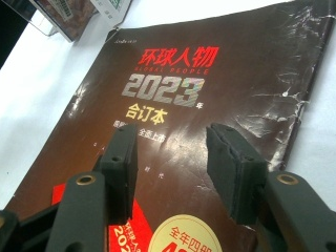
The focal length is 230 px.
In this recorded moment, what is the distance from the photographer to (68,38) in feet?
1.036

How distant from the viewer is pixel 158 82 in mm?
182

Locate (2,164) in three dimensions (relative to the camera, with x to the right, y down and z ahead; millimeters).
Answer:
(-219, 51, 287)

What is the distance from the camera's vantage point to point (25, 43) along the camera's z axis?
0.481m

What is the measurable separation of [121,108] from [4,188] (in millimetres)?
187

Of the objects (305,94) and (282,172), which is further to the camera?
(305,94)

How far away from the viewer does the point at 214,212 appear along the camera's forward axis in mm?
118

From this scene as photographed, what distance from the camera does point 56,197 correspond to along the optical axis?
0.188 metres

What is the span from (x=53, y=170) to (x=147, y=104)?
0.111 meters

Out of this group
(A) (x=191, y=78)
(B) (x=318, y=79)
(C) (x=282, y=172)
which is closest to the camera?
(C) (x=282, y=172)

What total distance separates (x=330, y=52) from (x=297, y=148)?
5.7 centimetres

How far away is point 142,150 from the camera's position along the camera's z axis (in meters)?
0.161

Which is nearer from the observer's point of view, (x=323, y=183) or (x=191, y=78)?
(x=323, y=183)

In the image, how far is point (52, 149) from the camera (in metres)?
0.222

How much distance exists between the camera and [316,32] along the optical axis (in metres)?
0.129

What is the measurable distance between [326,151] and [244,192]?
2.36 inches

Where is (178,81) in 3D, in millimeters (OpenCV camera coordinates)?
(8, -33, 171)

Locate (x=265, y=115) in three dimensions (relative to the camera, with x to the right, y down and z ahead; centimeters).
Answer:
(5.2, -0.5, 12.5)

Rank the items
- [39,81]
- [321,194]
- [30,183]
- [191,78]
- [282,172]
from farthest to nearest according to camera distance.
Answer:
[39,81] → [30,183] → [191,78] → [321,194] → [282,172]

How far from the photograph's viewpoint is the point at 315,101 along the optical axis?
4.72 inches

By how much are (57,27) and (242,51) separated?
26.3 cm

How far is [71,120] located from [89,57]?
0.097 metres

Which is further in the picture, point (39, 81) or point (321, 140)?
point (39, 81)
